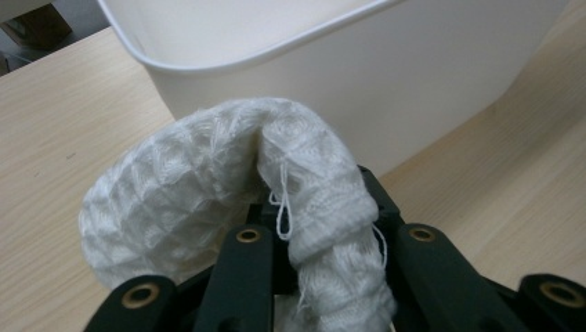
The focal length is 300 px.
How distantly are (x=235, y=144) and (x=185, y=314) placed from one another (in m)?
0.04

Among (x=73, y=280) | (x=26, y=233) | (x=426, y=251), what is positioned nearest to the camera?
(x=426, y=251)

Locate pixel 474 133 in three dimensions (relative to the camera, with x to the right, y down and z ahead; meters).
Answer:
(0.148, -0.027, 0.243)

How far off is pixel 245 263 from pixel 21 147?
35.4 cm

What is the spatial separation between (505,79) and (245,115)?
0.814ft

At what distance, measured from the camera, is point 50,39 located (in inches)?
62.33

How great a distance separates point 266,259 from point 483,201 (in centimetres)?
20.2

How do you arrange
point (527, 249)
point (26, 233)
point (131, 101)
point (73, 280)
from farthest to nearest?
point (131, 101) → point (26, 233) → point (73, 280) → point (527, 249)

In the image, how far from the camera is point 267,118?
0.08 metres

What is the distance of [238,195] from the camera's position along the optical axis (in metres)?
0.09

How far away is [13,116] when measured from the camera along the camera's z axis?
32.7cm

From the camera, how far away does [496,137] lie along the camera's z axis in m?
0.24

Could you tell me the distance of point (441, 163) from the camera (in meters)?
0.23

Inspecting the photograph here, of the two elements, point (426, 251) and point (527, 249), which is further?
point (527, 249)

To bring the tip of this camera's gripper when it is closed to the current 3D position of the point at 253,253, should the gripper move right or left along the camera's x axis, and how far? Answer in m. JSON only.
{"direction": "left", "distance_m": 0.018}

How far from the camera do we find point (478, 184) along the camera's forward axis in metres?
0.22

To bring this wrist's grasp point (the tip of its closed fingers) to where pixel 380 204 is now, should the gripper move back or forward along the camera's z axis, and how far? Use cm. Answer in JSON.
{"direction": "back", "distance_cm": 2.8}

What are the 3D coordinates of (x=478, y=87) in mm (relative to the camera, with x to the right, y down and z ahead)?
(138, -58, 221)

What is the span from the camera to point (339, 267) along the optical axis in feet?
0.22

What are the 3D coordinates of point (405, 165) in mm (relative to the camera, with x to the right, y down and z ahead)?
(88, -1, 234)

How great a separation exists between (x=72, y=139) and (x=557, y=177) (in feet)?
1.38

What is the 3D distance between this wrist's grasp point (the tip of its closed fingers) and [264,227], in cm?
4.1

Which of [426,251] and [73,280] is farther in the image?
[73,280]

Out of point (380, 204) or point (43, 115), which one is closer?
point (380, 204)

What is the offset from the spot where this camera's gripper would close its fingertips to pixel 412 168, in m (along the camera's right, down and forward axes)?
(0.083, -0.006, 0.118)

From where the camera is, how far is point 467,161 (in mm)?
229

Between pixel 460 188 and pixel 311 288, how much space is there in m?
0.19
